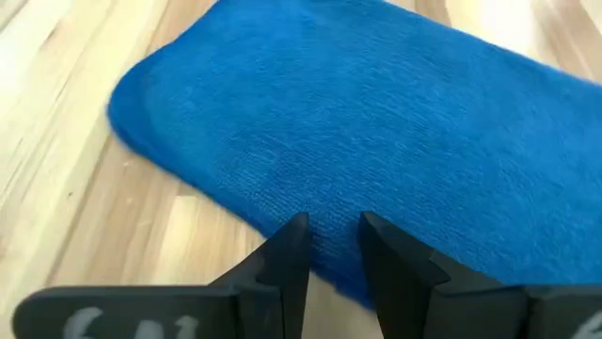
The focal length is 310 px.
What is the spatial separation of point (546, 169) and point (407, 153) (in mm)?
57

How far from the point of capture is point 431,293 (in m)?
0.06

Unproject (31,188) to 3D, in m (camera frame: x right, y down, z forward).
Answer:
(-0.102, 0.006, 0.112)

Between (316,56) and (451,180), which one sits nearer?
(451,180)

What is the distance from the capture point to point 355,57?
0.492 feet

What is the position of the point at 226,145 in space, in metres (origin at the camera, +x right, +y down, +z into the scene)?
(-0.031, -0.011, 0.122)

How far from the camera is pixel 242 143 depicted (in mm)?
123

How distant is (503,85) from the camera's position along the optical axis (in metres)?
0.14

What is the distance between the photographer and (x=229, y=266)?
102mm

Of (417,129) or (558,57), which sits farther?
(558,57)

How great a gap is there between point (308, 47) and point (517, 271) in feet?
0.42

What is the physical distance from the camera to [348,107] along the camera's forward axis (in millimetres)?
134

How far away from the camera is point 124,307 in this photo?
3.5 centimetres

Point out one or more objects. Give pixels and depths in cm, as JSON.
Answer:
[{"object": "blue towel", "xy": [377, 122], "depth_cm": 13.1}]

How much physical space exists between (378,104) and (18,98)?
159 mm

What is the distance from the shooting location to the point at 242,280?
2.37 inches

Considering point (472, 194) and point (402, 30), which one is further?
point (402, 30)

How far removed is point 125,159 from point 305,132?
73 mm
